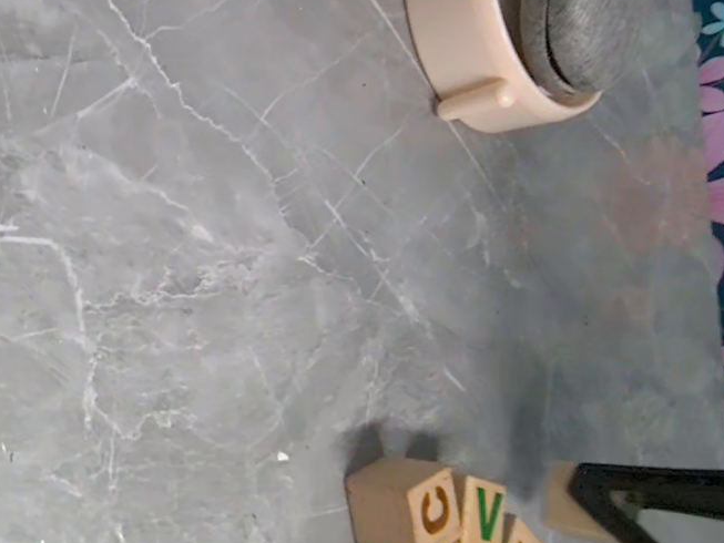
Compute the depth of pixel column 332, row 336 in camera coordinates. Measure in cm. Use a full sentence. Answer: In this image, the depth of pixel column 332, row 336 is roughly 33.8 centimetres.
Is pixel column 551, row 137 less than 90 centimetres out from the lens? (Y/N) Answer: Y
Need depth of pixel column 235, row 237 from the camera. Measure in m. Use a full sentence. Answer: Pixel column 235, row 237 appears at a camera distance of 0.296 metres.
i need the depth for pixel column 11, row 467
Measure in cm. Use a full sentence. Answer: Along the camera's viewing axis, pixel column 11, row 467 is 21.0 centimetres out.
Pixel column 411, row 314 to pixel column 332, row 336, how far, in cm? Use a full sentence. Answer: The distance separating pixel column 411, row 314 and pixel column 332, row 336 is roughly 5.9 centimetres.
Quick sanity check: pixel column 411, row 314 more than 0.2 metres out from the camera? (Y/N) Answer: Y
